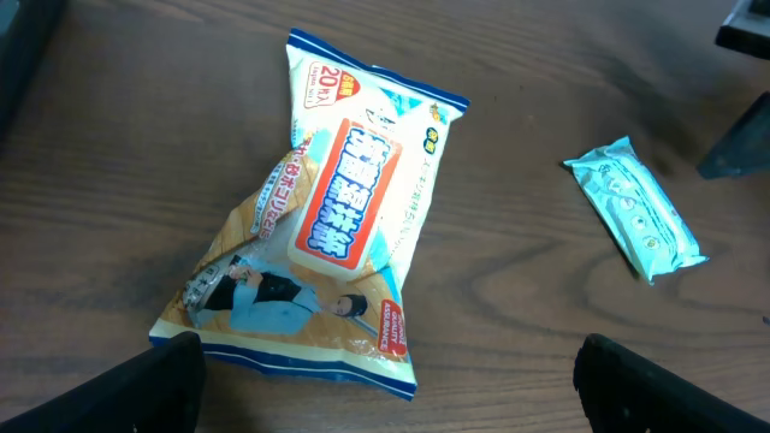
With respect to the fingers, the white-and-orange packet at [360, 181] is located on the left.
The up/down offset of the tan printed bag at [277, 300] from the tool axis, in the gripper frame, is 2.2 inches down.
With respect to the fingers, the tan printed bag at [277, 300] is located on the left.
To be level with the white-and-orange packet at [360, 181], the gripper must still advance 5.8 inches.
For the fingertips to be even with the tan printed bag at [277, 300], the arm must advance 3.6 inches.
